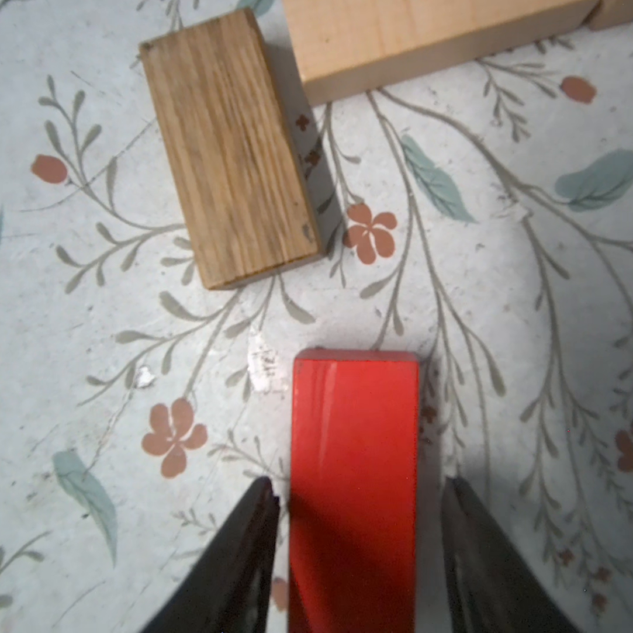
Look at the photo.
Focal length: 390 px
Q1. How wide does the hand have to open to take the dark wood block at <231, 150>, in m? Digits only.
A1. 0.030

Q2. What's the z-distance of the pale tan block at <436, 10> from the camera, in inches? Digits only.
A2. 3.8

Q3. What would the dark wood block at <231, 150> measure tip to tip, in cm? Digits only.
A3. 6.1

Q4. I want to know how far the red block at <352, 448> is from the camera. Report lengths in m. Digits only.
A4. 0.087

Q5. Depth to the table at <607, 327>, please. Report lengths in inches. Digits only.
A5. 4.2

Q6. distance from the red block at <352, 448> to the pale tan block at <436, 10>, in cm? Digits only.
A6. 9.9

